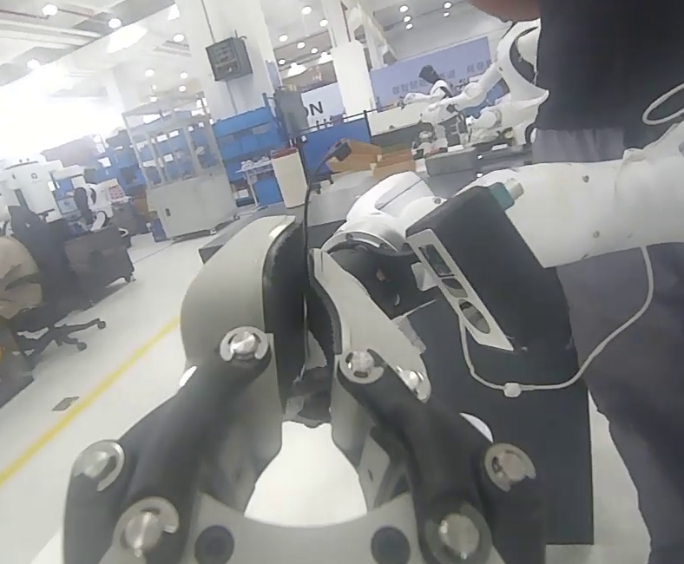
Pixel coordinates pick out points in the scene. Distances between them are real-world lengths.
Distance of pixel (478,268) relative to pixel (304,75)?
760.3 centimeters.
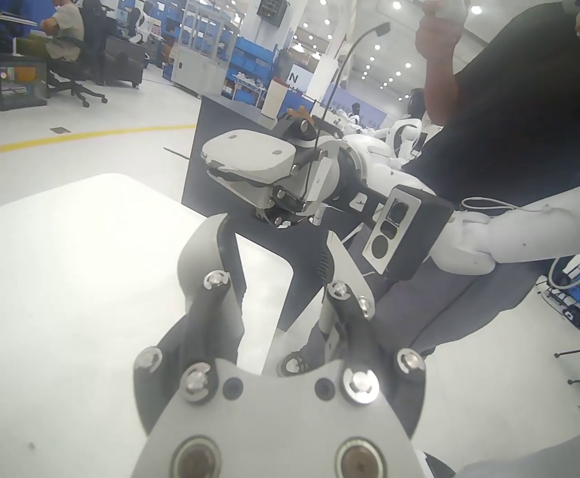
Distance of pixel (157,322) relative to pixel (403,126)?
231.6 centimeters.
